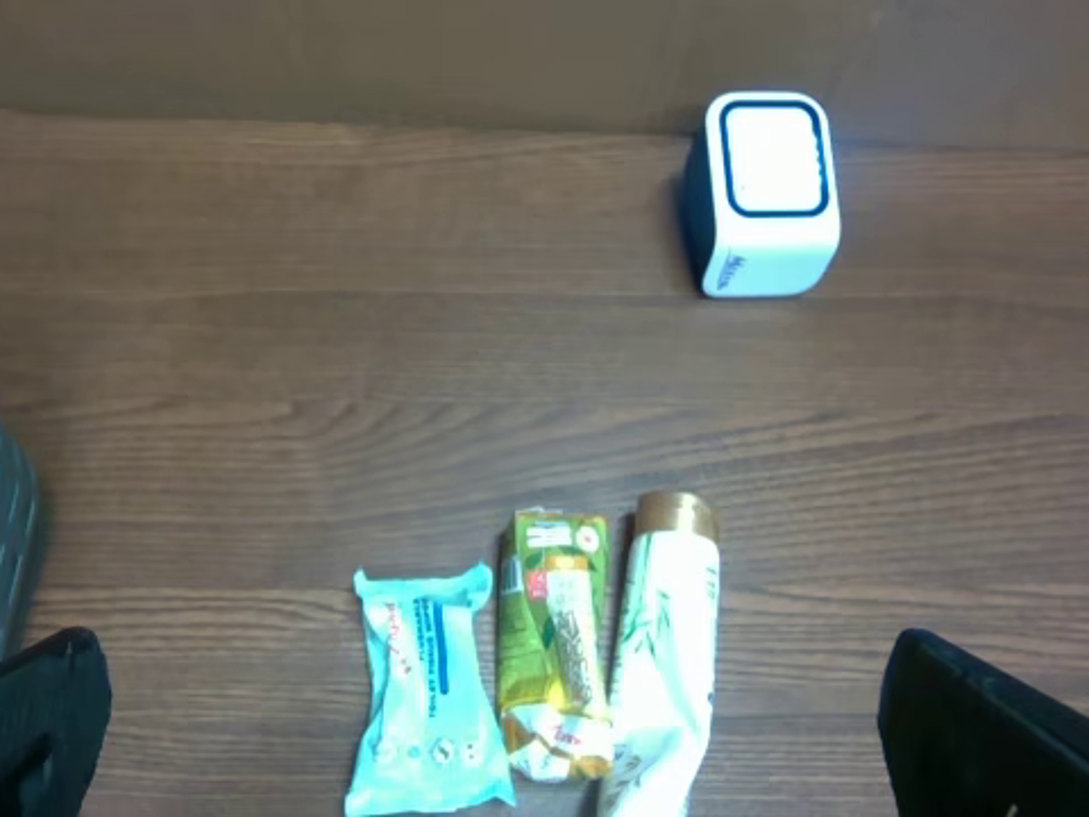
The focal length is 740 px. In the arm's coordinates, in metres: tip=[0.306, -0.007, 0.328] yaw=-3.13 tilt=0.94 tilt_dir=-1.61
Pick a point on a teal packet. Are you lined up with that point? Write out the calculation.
Teal packet: pixel (429, 770)
Where the gripper would land if lowered vertically: (429, 761)
Error right in the picture ≈ 0.000 m
Error up in the picture ≈ -0.004 m
Picture right, in the arm's axes = (cos(yaw), sin(yaw)) = (cos(-3.13), sin(-3.13)) = (-1.000, -0.012)
Picture up, in the arm's axes = (-sin(yaw), cos(yaw)) = (0.012, -1.000)
Move = error right × picture right + error up × picture up = 0.000 × (-1.000, -0.012) + (-0.004) × (0.012, -1.000) = (0.000, 0.004) m
Goal = tip + move = (0.306, -0.007) + (0.000, 0.004) = (0.306, -0.003) m
Length of the move = √(0.000² + 0.004²) = 0.004 m
Lined up (within 0.02 m)? 0.004 < 0.02, so yes
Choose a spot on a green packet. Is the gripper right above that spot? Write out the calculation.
Green packet: pixel (556, 545)
Where the gripper would land if lowered vertically: (429, 761)
Error right in the picture ≈ 0.063 m
Error up in the picture ≈ 0.106 m
Picture right, in the arm's axes = (cos(yaw), sin(yaw)) = (cos(-3.13), sin(-3.13)) = (-1.000, -0.012)
Picture up, in the arm's axes = (-sin(yaw), cos(yaw)) = (0.012, -1.000)
Move = error right × picture right + error up × picture up = 0.063 × (-1.000, -0.012) + 0.106 × (0.012, -1.000) = (-0.062, -0.107) m
Goal = tip + move = (0.306, -0.007) + (-0.062, -0.107) = (0.244, -0.114) m
Length of the move = √((-0.062)² + (-0.107)²) = 0.124 m
Lined up (within 0.02 m)? 0.124 ≥ 0.02, so no
